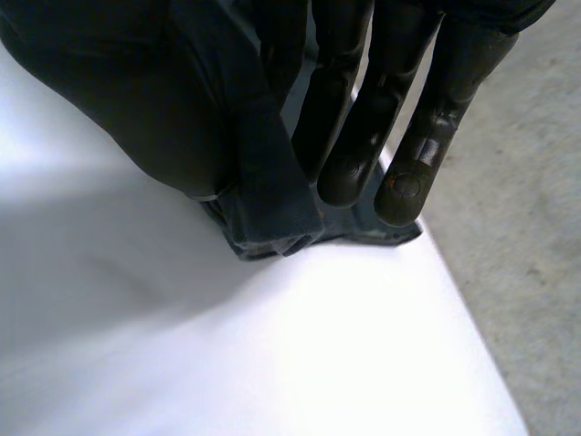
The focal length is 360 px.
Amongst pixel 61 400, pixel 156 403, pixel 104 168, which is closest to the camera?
pixel 61 400

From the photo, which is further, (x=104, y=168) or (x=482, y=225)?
(x=482, y=225)

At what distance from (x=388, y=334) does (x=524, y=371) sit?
14.01 inches

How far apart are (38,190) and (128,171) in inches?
1.80

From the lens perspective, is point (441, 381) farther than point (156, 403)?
Yes

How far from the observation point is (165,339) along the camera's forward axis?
166 mm

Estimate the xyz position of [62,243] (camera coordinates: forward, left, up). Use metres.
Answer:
(0.149, 0.095, -0.011)

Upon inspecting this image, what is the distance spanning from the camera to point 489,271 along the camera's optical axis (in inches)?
21.41

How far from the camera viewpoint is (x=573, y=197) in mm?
476

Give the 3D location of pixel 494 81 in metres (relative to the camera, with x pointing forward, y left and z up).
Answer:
(0.504, -0.288, 0.192)

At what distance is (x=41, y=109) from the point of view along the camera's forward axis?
166 millimetres

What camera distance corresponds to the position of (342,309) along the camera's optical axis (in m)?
0.286

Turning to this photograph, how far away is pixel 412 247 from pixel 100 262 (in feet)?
1.338

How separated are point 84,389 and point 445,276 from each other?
0.518 metres

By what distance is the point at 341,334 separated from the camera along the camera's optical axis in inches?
10.66

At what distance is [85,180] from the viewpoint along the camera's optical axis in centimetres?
16.8

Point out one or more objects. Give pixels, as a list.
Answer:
- cloth (273, 214)

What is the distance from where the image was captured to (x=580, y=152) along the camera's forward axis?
0.464m
